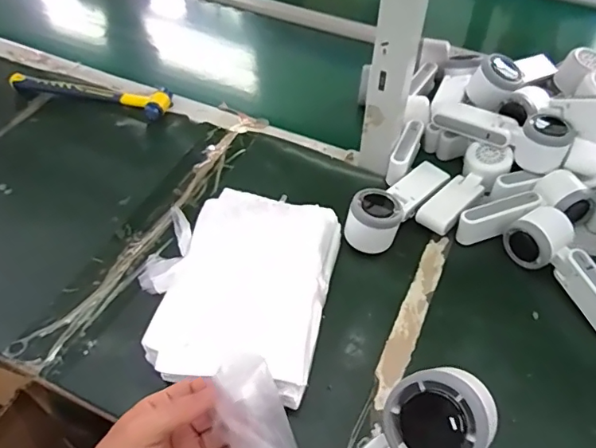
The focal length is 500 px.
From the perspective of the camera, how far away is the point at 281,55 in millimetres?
2366

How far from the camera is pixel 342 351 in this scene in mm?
505

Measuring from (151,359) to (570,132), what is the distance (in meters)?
0.534

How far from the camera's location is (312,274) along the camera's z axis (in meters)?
0.519

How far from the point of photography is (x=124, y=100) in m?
0.750

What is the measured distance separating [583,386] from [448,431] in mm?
291

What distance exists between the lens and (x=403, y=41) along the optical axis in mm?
535

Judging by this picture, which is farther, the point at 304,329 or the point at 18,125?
the point at 18,125

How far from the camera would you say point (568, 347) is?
0.501 m

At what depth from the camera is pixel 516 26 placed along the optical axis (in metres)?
1.414

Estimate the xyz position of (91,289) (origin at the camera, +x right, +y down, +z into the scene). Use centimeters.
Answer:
(-22.5, 7.3, 54.8)

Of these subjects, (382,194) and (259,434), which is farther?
(382,194)

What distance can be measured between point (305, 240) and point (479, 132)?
0.878 feet

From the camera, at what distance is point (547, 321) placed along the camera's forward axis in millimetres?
523

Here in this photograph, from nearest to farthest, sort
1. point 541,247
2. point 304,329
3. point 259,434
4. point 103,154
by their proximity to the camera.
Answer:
1. point 259,434
2. point 304,329
3. point 541,247
4. point 103,154

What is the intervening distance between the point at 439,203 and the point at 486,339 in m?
0.169

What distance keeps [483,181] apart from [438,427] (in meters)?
0.422

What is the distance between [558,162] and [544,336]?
22.2cm

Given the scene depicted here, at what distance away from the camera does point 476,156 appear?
635 mm

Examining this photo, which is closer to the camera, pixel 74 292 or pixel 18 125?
pixel 74 292

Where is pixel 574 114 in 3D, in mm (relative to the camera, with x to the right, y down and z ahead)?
(333, -130, 598)

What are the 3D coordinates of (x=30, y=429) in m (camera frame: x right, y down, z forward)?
(-0.313, 0.241, 0.577)

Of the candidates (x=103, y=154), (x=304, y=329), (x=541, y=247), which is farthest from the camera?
(x=103, y=154)
